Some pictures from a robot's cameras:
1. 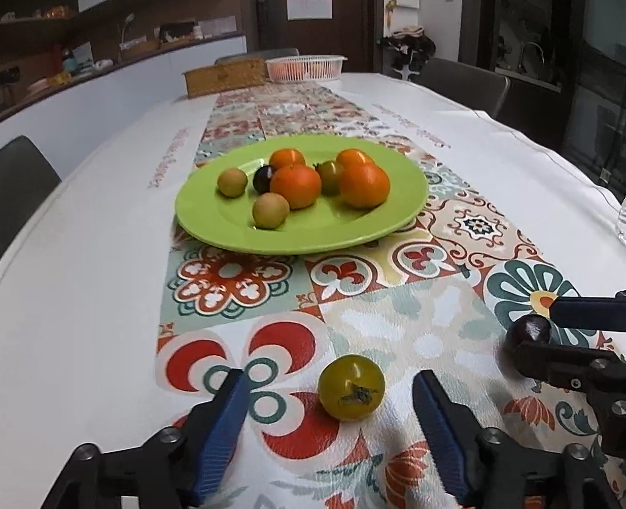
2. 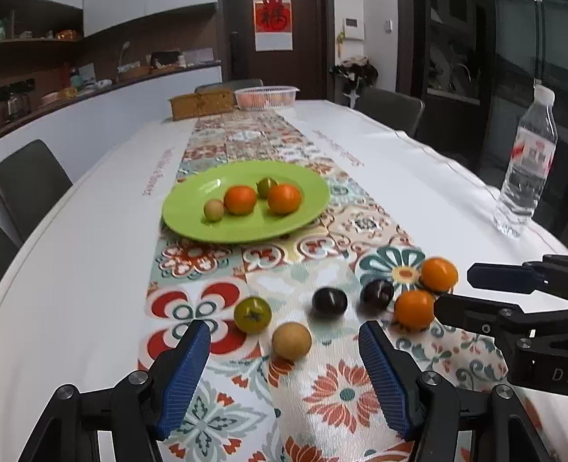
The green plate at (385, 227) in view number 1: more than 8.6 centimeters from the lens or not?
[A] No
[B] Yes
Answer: [B]
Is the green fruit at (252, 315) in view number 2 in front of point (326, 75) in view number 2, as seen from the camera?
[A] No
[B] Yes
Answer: [B]
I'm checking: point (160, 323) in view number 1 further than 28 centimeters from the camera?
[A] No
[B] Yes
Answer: [A]
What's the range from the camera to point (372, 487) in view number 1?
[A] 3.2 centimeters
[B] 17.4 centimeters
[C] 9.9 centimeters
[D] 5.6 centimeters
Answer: [C]
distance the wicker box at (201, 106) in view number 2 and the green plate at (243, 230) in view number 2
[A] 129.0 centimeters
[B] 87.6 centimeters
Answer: [B]
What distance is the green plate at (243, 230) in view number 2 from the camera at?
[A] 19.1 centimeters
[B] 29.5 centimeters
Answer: [B]
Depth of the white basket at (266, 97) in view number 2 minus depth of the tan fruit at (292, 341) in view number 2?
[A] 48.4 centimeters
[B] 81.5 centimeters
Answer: [B]
